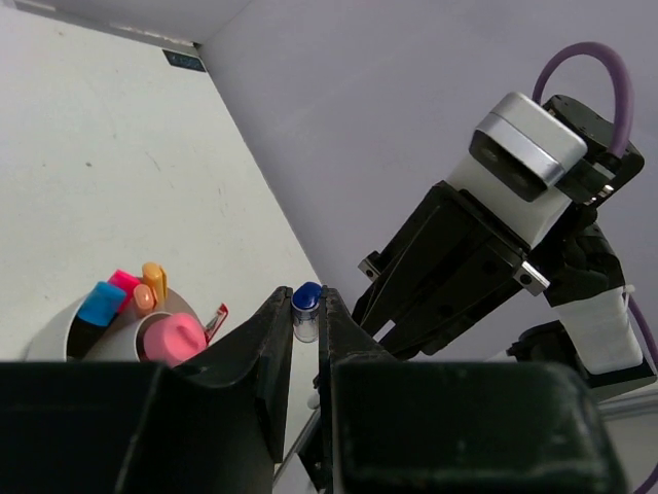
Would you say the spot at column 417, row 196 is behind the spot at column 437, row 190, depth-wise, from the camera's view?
Yes.

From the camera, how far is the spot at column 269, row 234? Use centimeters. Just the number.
79

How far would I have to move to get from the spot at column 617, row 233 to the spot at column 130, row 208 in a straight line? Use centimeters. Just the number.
78

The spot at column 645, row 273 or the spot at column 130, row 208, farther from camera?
spot at column 645, row 273

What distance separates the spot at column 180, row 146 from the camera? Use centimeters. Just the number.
67

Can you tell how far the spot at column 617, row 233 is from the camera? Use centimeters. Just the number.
69

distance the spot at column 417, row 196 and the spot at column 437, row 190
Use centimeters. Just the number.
62

